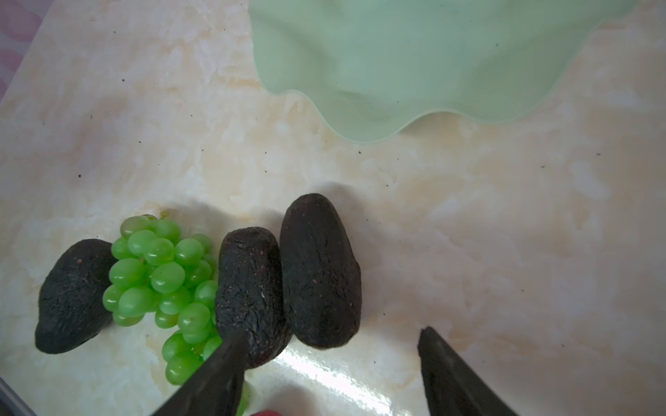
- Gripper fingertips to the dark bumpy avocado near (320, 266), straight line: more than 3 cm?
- yes
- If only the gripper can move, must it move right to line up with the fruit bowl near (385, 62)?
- yes
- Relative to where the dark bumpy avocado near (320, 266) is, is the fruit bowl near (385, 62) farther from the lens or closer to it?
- farther
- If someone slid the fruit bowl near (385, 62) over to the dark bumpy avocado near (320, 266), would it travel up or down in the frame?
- down
